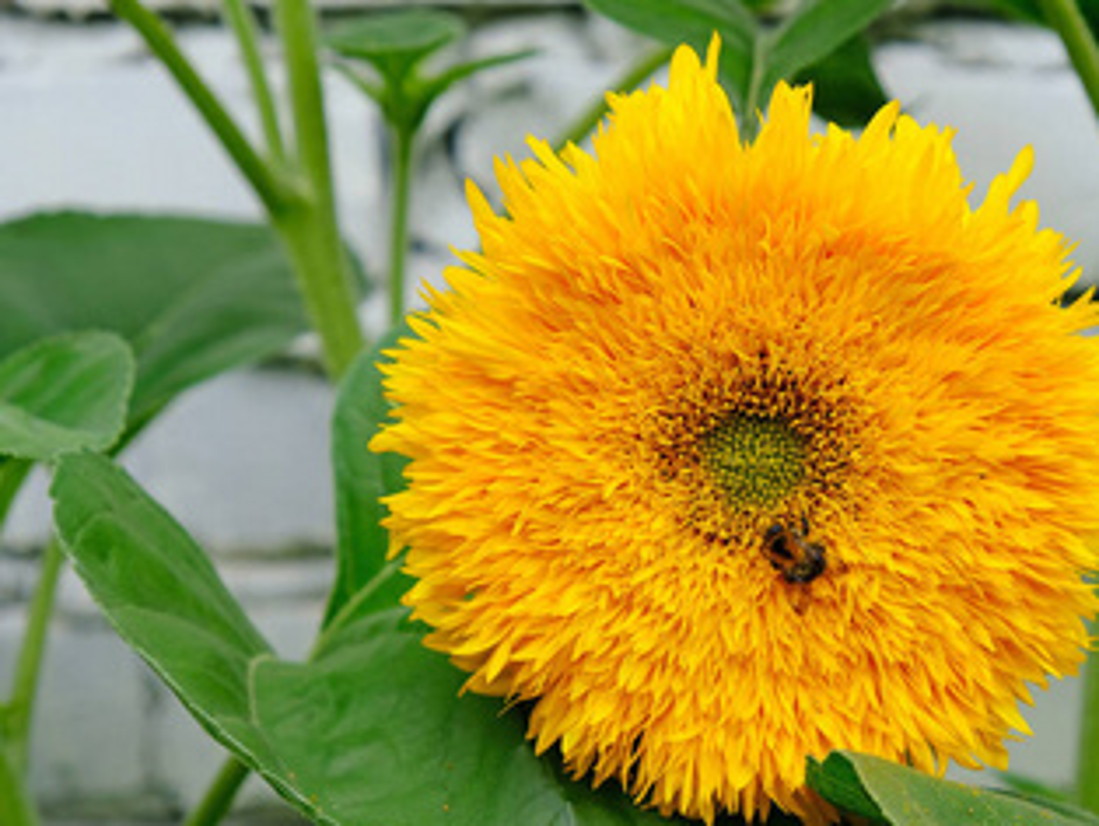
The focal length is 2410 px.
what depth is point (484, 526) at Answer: Looking through the camera, point (484, 526) is about 0.423 m away.
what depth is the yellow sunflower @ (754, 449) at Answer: Looking through the camera, the yellow sunflower @ (754, 449) is about 0.439 m away.
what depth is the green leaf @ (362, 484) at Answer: Looking through the camera, the green leaf @ (362, 484) is about 0.514 m away.
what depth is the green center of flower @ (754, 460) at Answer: Looking through the camera, the green center of flower @ (754, 460) is about 0.439 m away.
